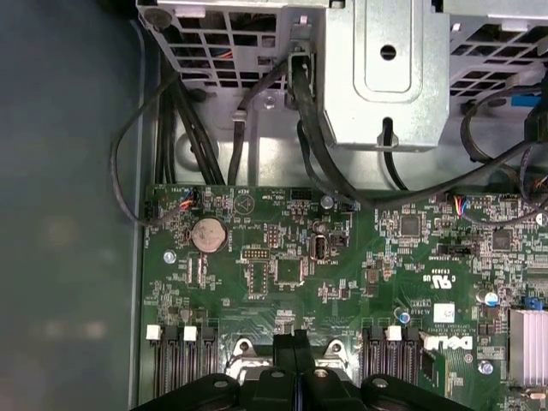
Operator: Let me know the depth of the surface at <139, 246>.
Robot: Somewhere near 0.203 meters.
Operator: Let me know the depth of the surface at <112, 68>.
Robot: Somewhere near 0.165 meters.
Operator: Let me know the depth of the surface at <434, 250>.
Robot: Somewhere near 0.209 meters.
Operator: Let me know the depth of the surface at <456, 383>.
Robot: Somewhere near 0.206 meters.
